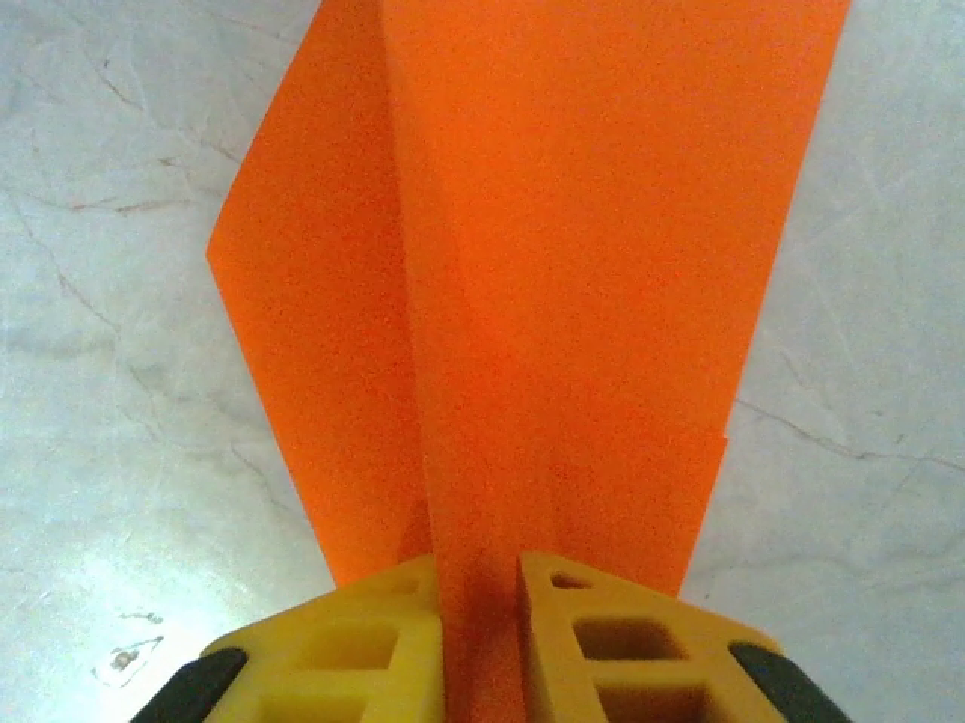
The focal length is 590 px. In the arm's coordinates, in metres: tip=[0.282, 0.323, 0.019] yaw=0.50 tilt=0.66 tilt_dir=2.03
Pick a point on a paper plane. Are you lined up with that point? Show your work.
Paper plane: at (572, 302)
Going straight down, the gripper lands at: (485, 586)
Error right in the image ~ 0.015 m
Error up in the image ~ 0.046 m
Image right, in the arm's axes = (cos(yaw), sin(yaw)) = (cos(0.50), sin(0.50)) = (0.878, 0.479)
Image up, in the arm's axes = (-sin(yaw), cos(yaw)) = (-0.479, 0.878)
Move = error right * image right + error up * image up = 0.015 * (0.878, 0.479) + 0.046 * (-0.479, 0.878) = (-0.009, 0.048) m
Goal = tip + move = (0.282, 0.323) + (-0.009, 0.048) = (0.273, 0.371) m
Distance to move = sqrt((-0.009)**2 + 0.048**2) = 0.049 m
Lined up (within 0.02 m)? 0.049 >= 0.02, so no
